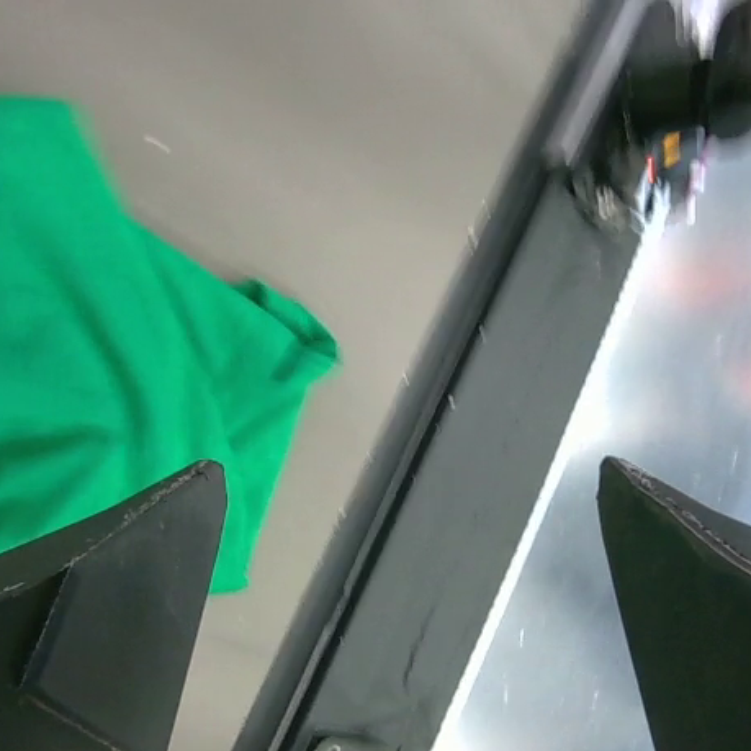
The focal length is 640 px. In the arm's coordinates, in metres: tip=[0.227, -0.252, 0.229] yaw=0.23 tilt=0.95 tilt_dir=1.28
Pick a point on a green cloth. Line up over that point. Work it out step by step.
Green cloth: at (62, 360)
Going straight down, the gripper lands at: (184, 405)
Offset right in the image: about -0.051 m
Offset up in the image: about 0.023 m
Image right, in the arm's axes = (cos(yaw), sin(yaw)) = (cos(0.23), sin(0.23)) = (0.974, 0.228)
Image up, in the arm's axes = (-sin(yaw), cos(yaw)) = (-0.228, 0.974)
Move = offset right * image right + offset up * image up = -0.051 * (0.974, 0.228) + 0.023 * (-0.228, 0.974) = (-0.055, 0.011) m
Target = tip + move = (0.227, -0.252) + (-0.055, 0.011) = (0.172, -0.241) m
Length of the move = sqrt((-0.055)^2 + 0.011^2) = 0.056 m
Lined up to begin with (within 0.02 m)? 0.056 >= 0.02, so no
